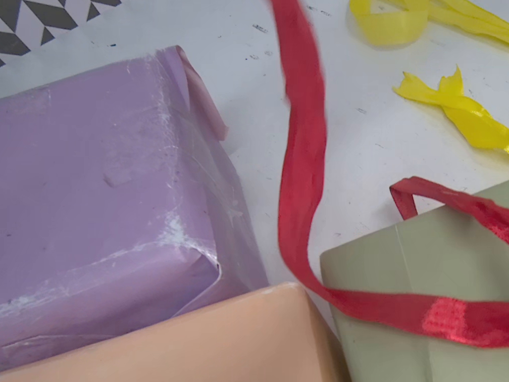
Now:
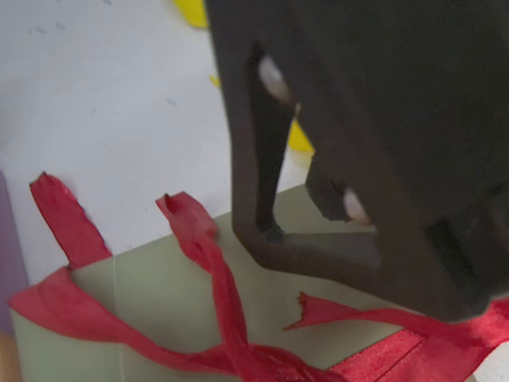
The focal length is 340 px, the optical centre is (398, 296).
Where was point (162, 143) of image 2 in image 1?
[358, 146]
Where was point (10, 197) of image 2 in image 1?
[243, 191]
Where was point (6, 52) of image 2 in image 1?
[231, 76]
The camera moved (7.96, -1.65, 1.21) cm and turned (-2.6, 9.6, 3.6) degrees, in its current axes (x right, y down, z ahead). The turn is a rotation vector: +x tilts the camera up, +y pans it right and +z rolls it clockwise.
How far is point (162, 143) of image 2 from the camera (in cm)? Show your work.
Match in image 1: (358, 146)
Lens distortion: small, but non-square pixels can throw off triangulation
Estimated depth ≈ 22.5 cm
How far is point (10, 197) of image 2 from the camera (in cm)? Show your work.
Match in image 1: (243, 191)
Lens distortion: small, but non-square pixels can throw off triangulation
Estimated depth ≈ 20.0 cm
